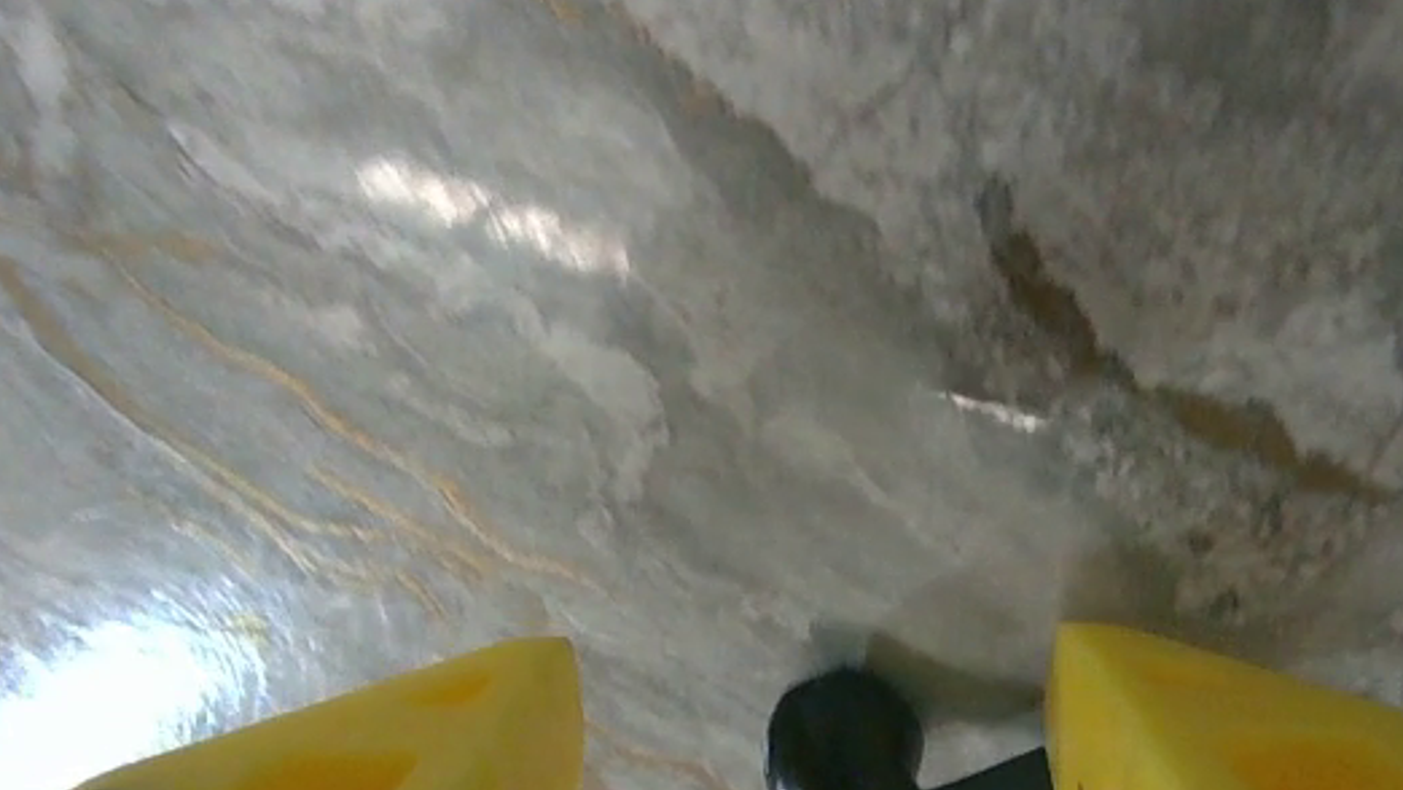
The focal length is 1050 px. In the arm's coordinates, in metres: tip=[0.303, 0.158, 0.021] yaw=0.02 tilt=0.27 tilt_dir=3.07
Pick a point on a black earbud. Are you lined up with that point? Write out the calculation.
Black earbud: at (842, 732)
Where the gripper would land: (837, 612)
Error right in the picture ≈ 0.002 m
Error up in the picture ≈ -0.008 m
Picture right, in the arm's axes = (cos(yaw), sin(yaw)) = (cos(0.02), sin(0.02)) = (1.000, 0.020)
Picture up, in the arm's axes = (-sin(yaw), cos(yaw)) = (-0.020, 1.000)
Move = error right × picture right + error up × picture up = 0.002 × (1.000, 0.020) + (-0.008) × (-0.020, 1.000) = (0.002, -0.008) m
New position = tip + move = (0.303, 0.158) + (0.002, -0.008) = (0.305, 0.150) m
Length of the move = √(0.002² + (-0.008)²) = 0.008 m
Lined up (within 0.02 m)? 0.008 < 0.02, so yes
